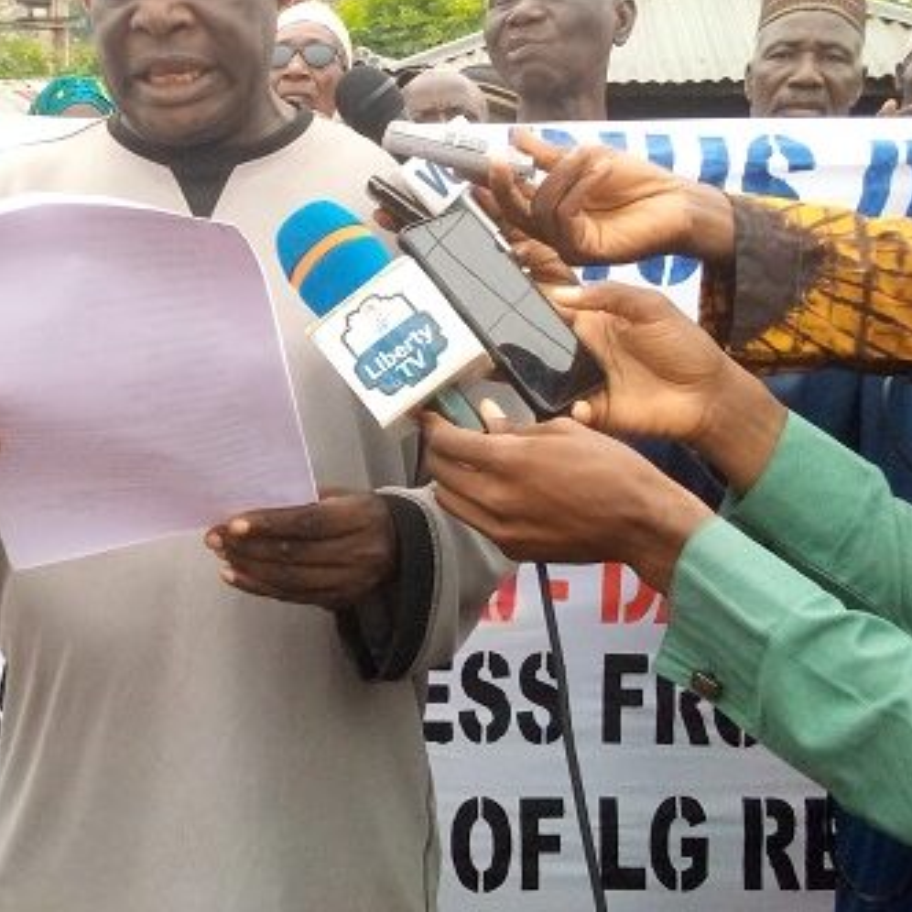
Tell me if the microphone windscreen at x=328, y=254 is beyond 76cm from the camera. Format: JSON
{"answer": true}
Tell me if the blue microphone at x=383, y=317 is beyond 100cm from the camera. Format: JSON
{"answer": true}
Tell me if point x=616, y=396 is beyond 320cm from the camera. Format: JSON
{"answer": false}
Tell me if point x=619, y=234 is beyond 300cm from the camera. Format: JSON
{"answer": false}
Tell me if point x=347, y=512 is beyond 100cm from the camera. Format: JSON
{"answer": true}
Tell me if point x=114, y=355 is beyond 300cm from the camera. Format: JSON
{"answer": false}
